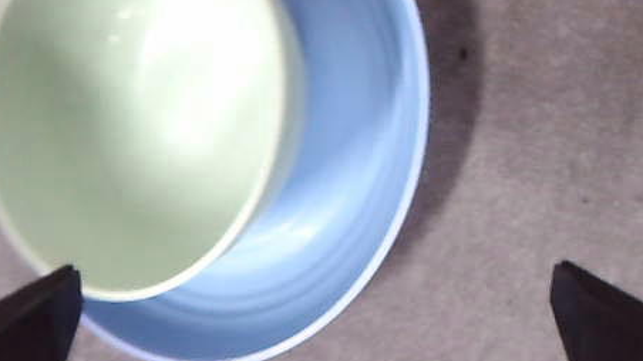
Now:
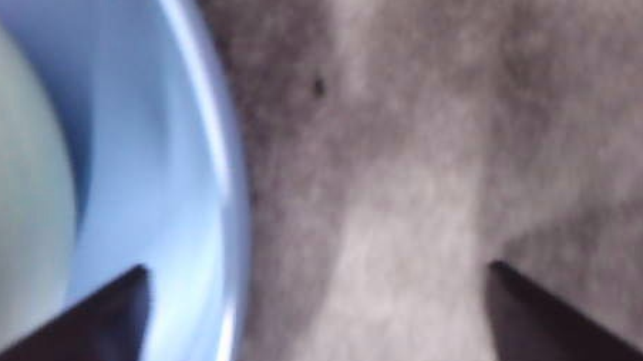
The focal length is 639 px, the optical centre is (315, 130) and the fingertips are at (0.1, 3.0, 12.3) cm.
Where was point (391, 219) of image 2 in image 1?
[505, 132]
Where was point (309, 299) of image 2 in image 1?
[442, 189]
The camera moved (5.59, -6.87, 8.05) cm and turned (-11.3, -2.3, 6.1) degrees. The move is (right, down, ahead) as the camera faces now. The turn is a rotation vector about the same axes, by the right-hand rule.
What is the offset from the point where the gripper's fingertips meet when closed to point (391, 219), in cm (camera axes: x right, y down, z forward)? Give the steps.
Match in image 1: (505, 132)
Lens distortion: small
Corrected for the turn = (505, 132) rotated by (11.3, 2.3, -6.1) degrees = (530, -19)
Parallax in y = -19 - 219 = -238 px
Pixels from centre = -19 - 130 = -149 px
Depth = (focal length · move down - pixels from centre · move ahead) / parallax = (639 · (-6.87) - (-149) · 8.05) / (-238) = (-4389.93 - (-1199.45)) / (-238) = -3190.48 / (-238) = 13.4 cm
Right of the camera = (x - centre x) · depth / focal length = (391 - 315) · 13.4 / 639 = 1.6 cm
Down from the camera = (y - centre y) · depth / focal length = (219 - 130) · 13.4 / 639 = 1.9 cm
From the fingertips = (right, down, depth) - fingertips = (1.6, 1.9, 13.4) - (0.1, 3.0, 12.3) = (1.5, -1.1, 1.1) cm
Between the fingers? maybe
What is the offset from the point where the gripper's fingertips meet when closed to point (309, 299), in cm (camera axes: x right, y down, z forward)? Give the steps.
Match in image 1: (442, 189)
Lens distortion: small
Corrected for the turn = (442, 189) rotated by (11.3, 2.3, -6.1) degrees = (468, 47)
Parallax in y = 47 - 299 = -252 px
Pixels from centre = 47 - 130 = -83 px
Depth = (focal length · move down - pixels from centre · move ahead) / parallax = (639 · (-6.87) - (-83) · 8.05) / (-252) = (-4389.93 - (-668.15)) / (-252) = -3721.78 / (-252) = 14.8 cm
Right of the camera = (x - centre x) · depth / focal length = (309 - 315) · 14.8 / 639 = -0.1 cm
Down from the camera = (y - centre y) · depth / focal length = (299 - 130) · 14.8 / 639 = 3.9 cm
From the fingertips = (right, down, depth) - fingertips = (-0.1, 3.9, 14.8) - (0.1, 3.0, 12.3) = (-0.2, 0.9, 2.5) cm
Between the fingers? no
